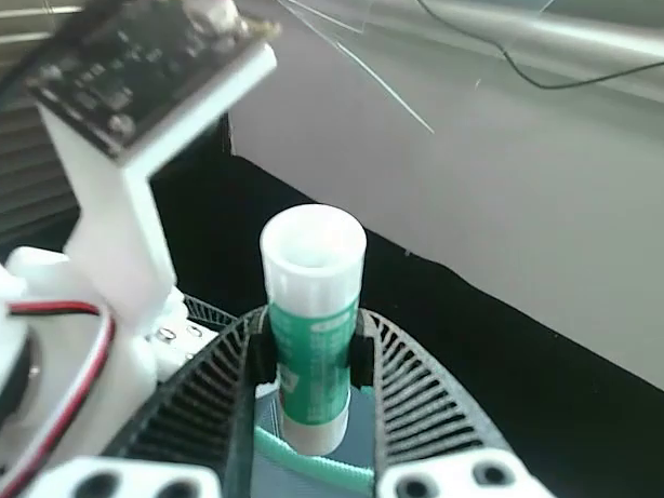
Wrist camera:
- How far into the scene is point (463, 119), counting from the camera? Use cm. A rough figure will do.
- 43 centimetres.
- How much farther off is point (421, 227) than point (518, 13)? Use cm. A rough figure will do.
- 21 centimetres.
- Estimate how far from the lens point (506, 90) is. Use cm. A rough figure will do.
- 38 centimetres.
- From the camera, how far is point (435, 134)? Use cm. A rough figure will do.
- 46 centimetres.
